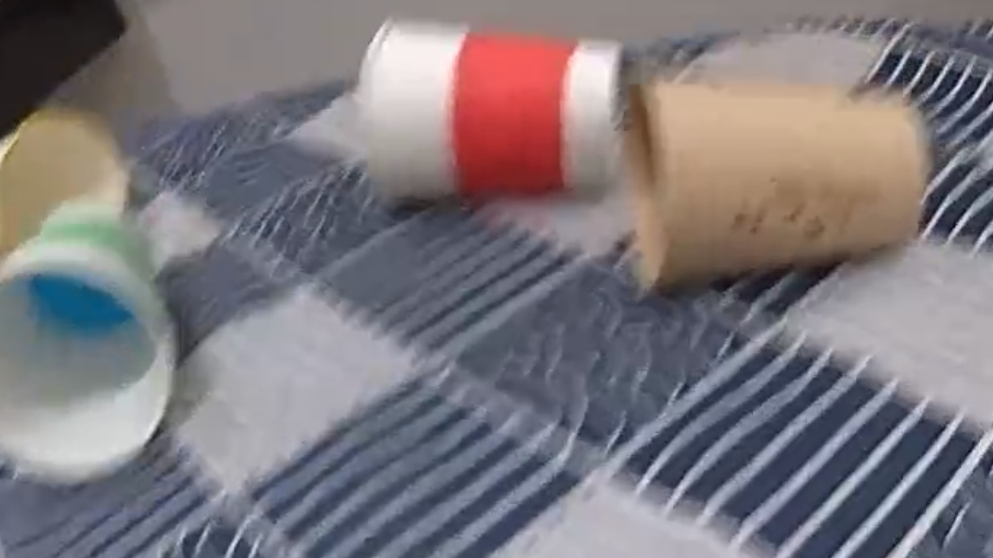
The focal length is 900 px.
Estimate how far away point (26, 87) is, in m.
0.844
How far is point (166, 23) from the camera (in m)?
1.016
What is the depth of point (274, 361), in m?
0.288
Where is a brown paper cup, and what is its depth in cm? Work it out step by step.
Location: (742, 180)
Endpoints: (777, 86), (777, 268)
Apparent size = 268 - 86 = 182 px
Actual size ≈ 5.5 cm
Distance from the camera = focal length × actual size / apparent size = 900 × 5.5 / 182 = 27.2 cm
